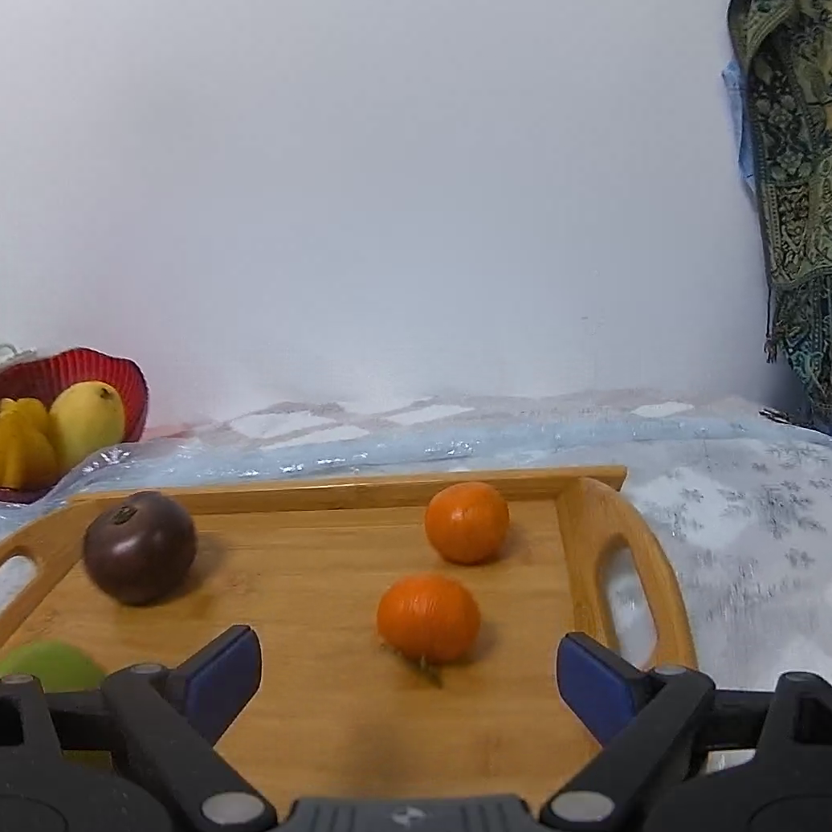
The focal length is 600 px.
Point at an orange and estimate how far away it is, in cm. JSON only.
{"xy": [468, 518], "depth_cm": 28.9}
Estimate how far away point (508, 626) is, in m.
0.255
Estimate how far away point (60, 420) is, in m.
0.464
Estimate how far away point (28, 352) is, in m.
0.678
